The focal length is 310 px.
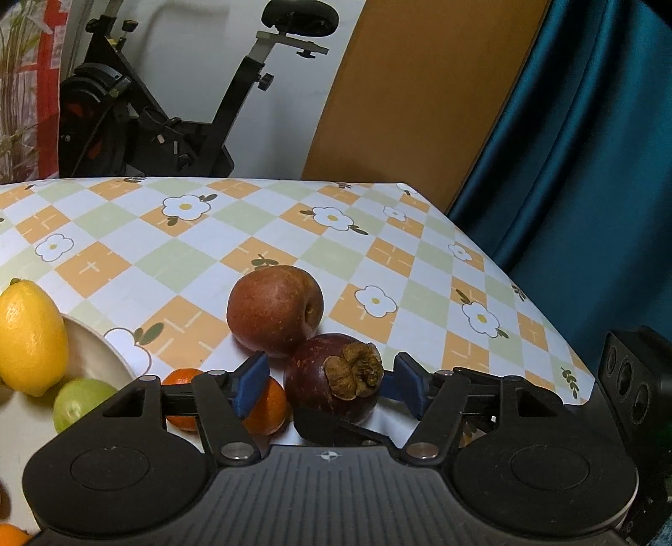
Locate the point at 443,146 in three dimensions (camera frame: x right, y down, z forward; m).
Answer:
(0.222, -0.271, 0.548)

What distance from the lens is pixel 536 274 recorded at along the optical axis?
0.465 metres

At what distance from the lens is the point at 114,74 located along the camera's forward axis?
64.9 cm

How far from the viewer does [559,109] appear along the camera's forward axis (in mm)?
415

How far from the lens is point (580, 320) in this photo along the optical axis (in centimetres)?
38.9

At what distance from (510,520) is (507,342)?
1.114ft

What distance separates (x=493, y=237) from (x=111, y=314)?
2.192 ft

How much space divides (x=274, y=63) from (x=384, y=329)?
1081 millimetres

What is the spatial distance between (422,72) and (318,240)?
391mm

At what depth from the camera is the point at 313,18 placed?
565 mm

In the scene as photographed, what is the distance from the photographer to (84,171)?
845 millimetres

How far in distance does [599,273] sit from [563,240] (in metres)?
0.088

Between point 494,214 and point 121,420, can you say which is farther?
point 494,214

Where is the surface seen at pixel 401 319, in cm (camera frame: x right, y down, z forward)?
(6.7, 3.4, 29.5)

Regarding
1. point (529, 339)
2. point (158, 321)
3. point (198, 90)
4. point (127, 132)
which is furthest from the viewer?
point (198, 90)

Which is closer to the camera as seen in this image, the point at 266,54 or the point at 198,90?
the point at 266,54

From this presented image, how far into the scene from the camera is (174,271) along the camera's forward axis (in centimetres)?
24.6

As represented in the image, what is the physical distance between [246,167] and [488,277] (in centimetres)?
105.6

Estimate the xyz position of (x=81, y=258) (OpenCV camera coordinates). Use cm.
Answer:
(-22.2, -2.2, 21.4)

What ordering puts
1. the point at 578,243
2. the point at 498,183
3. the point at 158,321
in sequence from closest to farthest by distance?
the point at 158,321, the point at 578,243, the point at 498,183

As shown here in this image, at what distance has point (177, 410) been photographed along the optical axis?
9.0 centimetres

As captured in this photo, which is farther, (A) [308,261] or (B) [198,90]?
(B) [198,90]

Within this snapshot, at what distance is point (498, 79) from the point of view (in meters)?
0.442
